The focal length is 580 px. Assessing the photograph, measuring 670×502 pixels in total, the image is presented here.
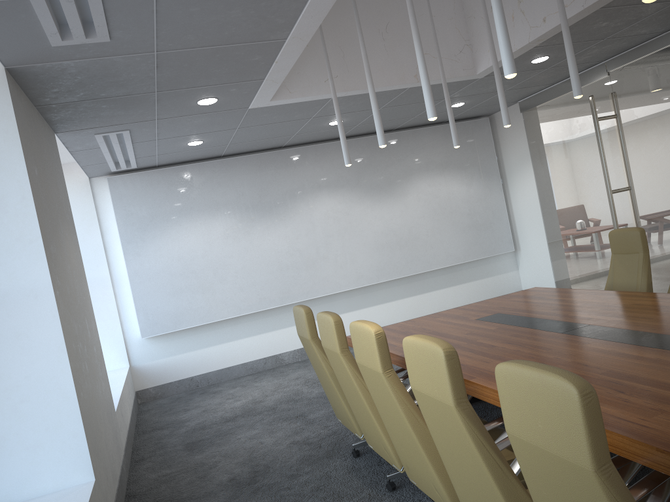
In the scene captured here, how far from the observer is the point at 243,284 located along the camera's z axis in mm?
9137

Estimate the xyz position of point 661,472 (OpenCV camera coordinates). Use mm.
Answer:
(1314, 895, 2338)

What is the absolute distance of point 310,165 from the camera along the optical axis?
31.2 feet

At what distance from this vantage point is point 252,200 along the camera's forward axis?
922cm

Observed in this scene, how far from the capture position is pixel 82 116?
18.0 feet

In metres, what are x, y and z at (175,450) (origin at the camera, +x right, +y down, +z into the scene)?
(-1.72, 2.15, 6.26)

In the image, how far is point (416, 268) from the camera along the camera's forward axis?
32.9ft

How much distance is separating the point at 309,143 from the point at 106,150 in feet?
11.8

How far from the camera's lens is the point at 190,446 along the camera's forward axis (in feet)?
20.6

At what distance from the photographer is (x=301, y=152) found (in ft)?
31.1

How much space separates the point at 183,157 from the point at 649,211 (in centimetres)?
654

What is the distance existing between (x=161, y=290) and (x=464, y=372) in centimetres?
610

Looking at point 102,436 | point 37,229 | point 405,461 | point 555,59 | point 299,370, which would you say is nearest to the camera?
point 405,461

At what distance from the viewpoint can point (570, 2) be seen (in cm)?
541

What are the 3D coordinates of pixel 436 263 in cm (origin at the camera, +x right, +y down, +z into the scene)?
(178, 21, 1012)

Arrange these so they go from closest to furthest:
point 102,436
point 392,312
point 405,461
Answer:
point 405,461 < point 102,436 < point 392,312

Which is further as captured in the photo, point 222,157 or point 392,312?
point 392,312

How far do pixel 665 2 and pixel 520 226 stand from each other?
17.3ft

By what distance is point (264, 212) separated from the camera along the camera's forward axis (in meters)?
9.27

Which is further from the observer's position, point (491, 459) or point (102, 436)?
point (102, 436)

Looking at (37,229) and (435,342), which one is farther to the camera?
(37,229)

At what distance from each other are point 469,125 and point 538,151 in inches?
54.9

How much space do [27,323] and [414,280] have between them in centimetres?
719
